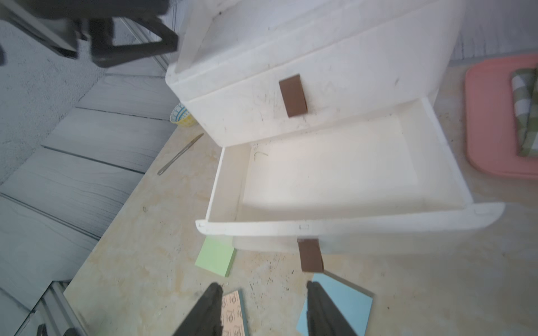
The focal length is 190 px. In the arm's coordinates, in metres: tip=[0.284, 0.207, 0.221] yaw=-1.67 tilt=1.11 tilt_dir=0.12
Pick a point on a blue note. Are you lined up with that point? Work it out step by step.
Blue note: at (346, 302)
Where the gripper would land, going straight down: (334, 303)
Offset right in the picture ~ 0.017 m
Offset up in the picture ~ 0.000 m
Picture right, in the arm's axes = (cos(yaw), sin(yaw)) = (cos(-1.67), sin(-1.67)) = (-0.099, -0.995)
Picture up, in the arm's axes = (-sin(yaw), cos(yaw)) = (0.995, -0.099)
Move = offset right * picture right + offset up * picture up = 0.017 * (-0.099, -0.995) + 0.000 * (0.995, -0.099) = (-0.002, -0.017) m
Goal = tip + move = (0.284, 0.207) + (-0.002, -0.017) = (0.282, 0.190) m
Length of the move = sqrt((-0.002)**2 + (-0.017)**2) = 0.017 m
Lined up (within 0.02 m)? 0.017 < 0.02, so yes
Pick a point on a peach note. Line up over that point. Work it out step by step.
Peach note: at (232, 308)
Where the gripper would land, going straight down: (334, 303)
Offset right in the picture ~ -0.153 m
Offset up in the picture ~ -0.005 m
Picture right, in the arm's axes = (cos(yaw), sin(yaw)) = (cos(-1.67), sin(-1.67)) = (-0.099, -0.995)
Picture up, in the arm's axes = (-sin(yaw), cos(yaw)) = (0.995, -0.099)
Move = offset right * picture right + offset up * picture up = -0.153 * (-0.099, -0.995) + (-0.005) * (0.995, -0.099) = (0.010, 0.153) m
Goal = tip + move = (0.284, 0.207) + (0.010, 0.153) = (0.294, 0.360) m
Length of the move = sqrt(0.010**2 + 0.153**2) = 0.153 m
Lined up to begin with (within 0.02 m)? 0.153 >= 0.02, so no
